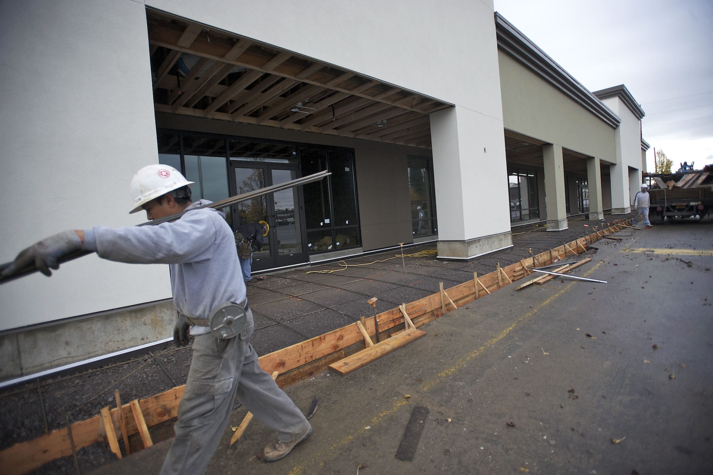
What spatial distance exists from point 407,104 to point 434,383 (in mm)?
7280

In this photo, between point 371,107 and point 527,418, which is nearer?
point 527,418

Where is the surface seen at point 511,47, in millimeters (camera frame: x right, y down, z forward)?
(5666, -6937, 12164)

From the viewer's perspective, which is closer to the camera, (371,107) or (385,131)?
(371,107)

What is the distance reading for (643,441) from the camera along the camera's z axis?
2.38m

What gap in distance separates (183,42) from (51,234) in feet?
10.6

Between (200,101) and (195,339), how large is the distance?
7.58 metres

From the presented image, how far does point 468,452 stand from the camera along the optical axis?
244cm

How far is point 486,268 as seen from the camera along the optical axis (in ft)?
26.5

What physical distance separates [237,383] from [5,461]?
1.66 metres

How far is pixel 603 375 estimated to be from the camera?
3.33 meters

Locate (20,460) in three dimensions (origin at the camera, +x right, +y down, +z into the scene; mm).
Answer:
(-2337, 1546, 2311)

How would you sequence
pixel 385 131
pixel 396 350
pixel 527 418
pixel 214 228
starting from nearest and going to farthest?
pixel 214 228
pixel 527 418
pixel 396 350
pixel 385 131

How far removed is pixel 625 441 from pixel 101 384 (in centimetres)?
456

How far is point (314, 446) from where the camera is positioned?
8.68ft

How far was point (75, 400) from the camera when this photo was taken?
304cm

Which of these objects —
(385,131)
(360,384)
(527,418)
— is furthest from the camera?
(385,131)

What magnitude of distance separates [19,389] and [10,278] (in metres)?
2.75

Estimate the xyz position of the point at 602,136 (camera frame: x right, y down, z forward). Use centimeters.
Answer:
(1591, -655, 2150)

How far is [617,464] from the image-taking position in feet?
7.24

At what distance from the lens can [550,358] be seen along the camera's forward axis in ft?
12.5

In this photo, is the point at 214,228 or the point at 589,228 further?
the point at 589,228

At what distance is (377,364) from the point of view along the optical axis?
3.96m
